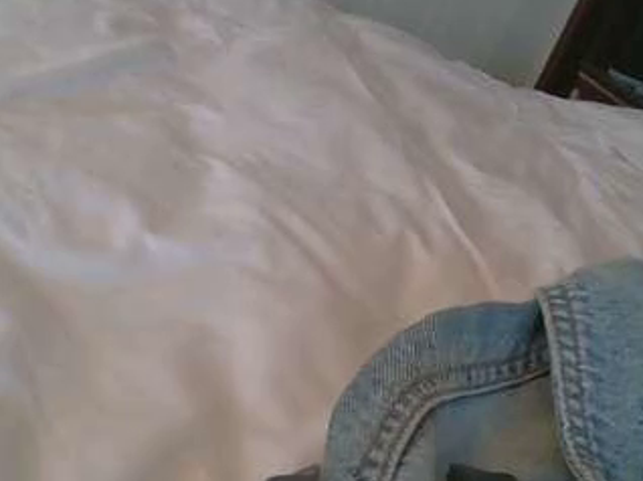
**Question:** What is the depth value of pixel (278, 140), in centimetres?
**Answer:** Its depth is about 73.2 centimetres.

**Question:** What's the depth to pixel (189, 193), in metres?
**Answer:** I'd estimate 0.551 metres.

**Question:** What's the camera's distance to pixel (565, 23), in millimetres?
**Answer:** I'd estimate 3712 millimetres.

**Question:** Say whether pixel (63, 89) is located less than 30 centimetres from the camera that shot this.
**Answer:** No

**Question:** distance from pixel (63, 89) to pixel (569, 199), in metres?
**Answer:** Roughly 0.628 metres.

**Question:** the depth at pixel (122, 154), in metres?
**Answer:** Roughly 0.568 metres from the viewpoint.

